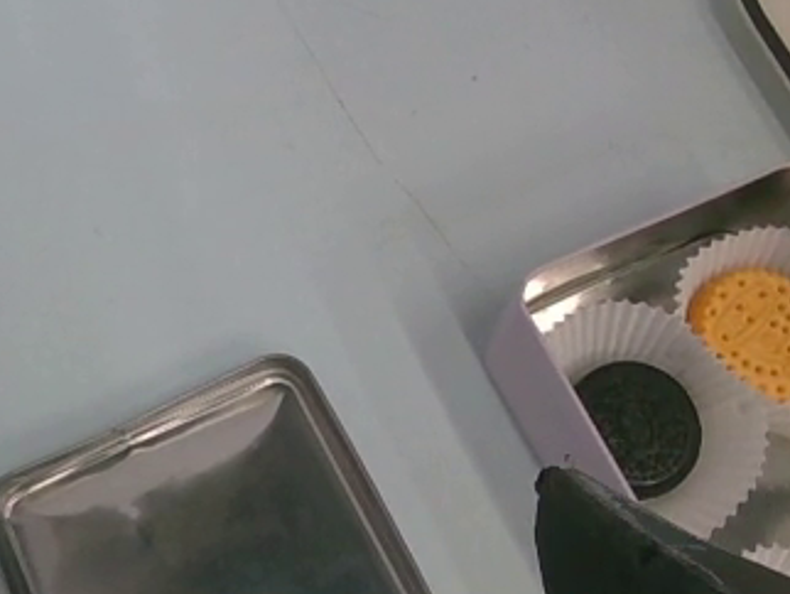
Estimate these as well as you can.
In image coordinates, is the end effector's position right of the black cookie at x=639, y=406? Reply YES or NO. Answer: NO
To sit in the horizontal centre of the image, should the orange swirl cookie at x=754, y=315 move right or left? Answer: left
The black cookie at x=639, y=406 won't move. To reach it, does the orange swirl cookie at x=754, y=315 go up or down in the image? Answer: down
